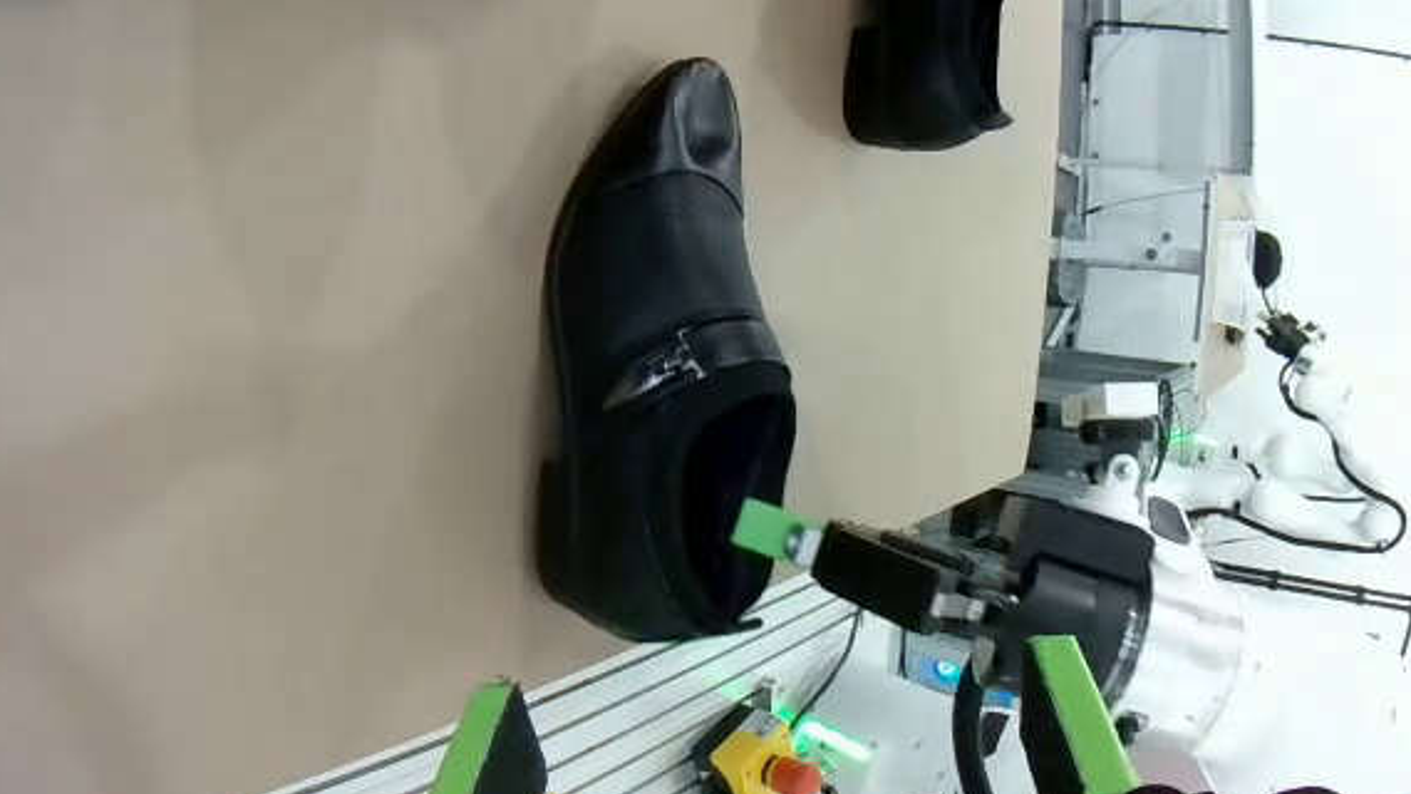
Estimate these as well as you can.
[INFO] the shoe near column 675, row 395 len (centimetres): 26.4
[INFO] the shoe near column 675, row 395 measured width (centimetres): 10.0
